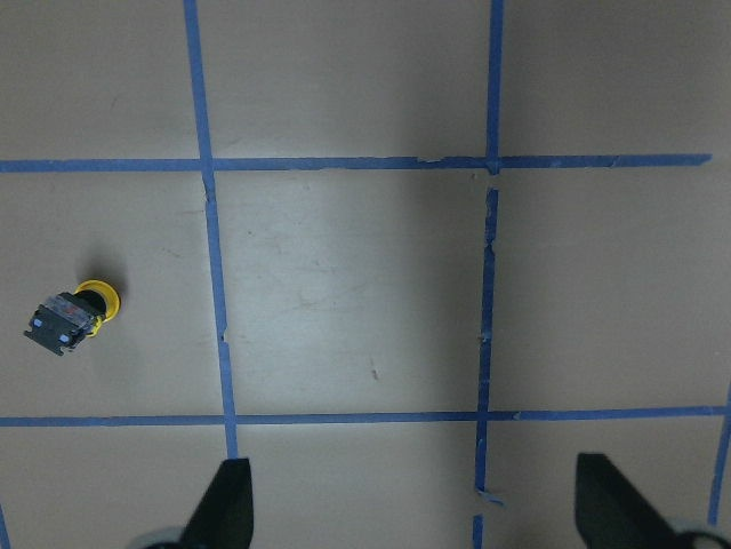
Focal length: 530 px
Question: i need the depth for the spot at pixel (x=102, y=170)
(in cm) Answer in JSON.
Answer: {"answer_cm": 44.4}

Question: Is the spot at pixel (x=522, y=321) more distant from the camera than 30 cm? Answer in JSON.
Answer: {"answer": true}

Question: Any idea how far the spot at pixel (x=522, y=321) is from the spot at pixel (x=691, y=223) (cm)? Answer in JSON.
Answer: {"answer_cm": 16.9}

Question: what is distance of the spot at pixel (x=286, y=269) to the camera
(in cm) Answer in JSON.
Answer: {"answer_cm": 46.9}

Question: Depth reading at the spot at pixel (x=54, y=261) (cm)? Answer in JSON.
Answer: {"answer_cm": 46.4}

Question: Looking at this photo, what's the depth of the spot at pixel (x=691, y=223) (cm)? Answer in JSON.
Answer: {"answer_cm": 46.4}

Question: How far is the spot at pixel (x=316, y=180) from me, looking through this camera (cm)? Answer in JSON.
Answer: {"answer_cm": 44.9}

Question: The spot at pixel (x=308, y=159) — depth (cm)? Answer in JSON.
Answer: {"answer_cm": 44.5}

